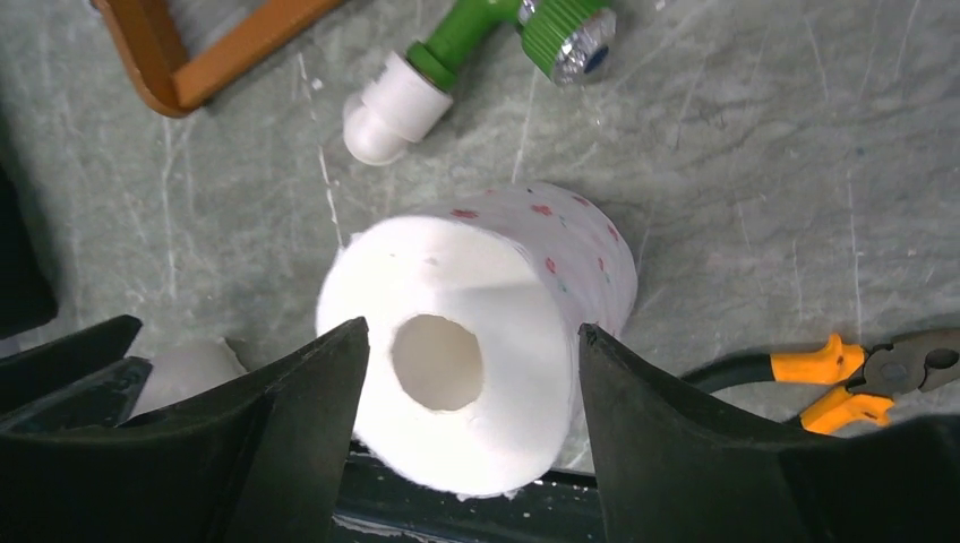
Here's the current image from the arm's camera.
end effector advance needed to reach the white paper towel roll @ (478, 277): 2.1 centimetres.
